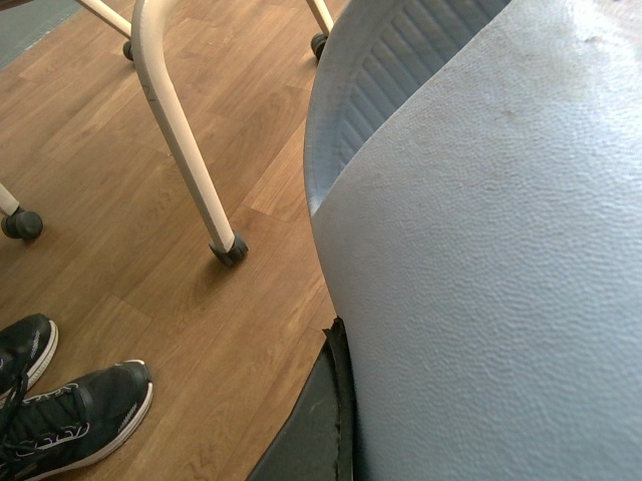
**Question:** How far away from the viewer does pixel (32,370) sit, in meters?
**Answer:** Approximately 0.610 meters.

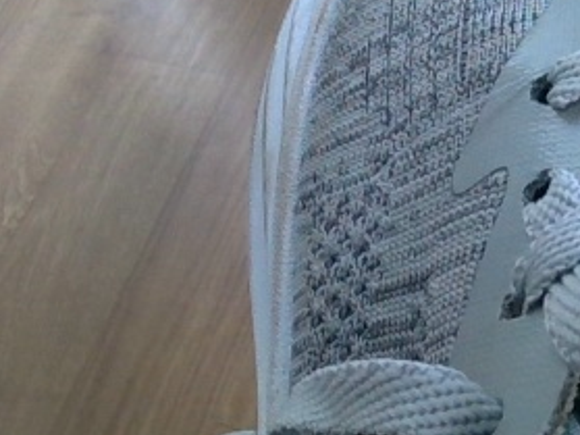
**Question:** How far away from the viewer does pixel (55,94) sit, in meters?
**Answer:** Approximately 0.763 meters.

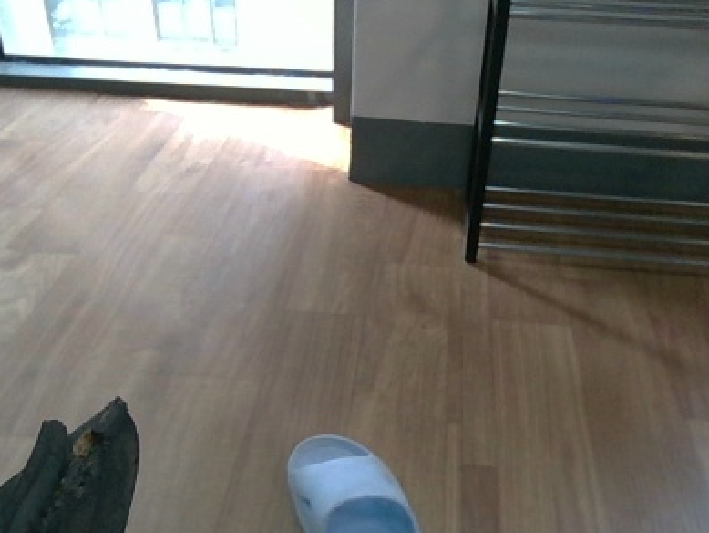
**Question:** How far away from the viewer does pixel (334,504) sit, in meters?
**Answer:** Approximately 0.668 meters.

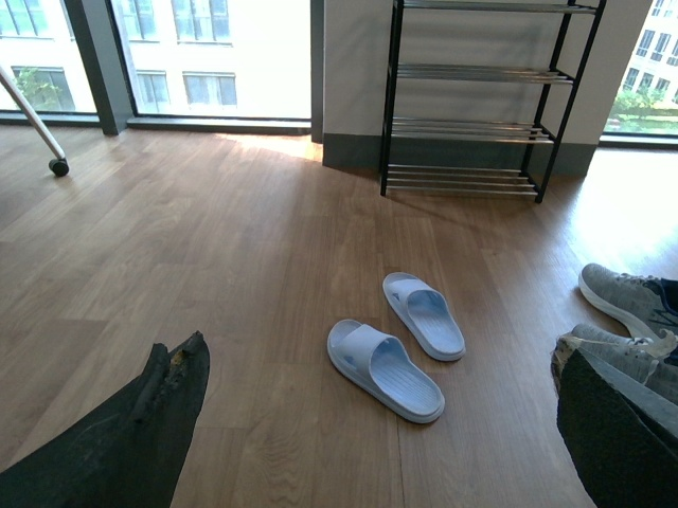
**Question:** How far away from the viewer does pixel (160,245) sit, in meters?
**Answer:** Approximately 1.047 meters.

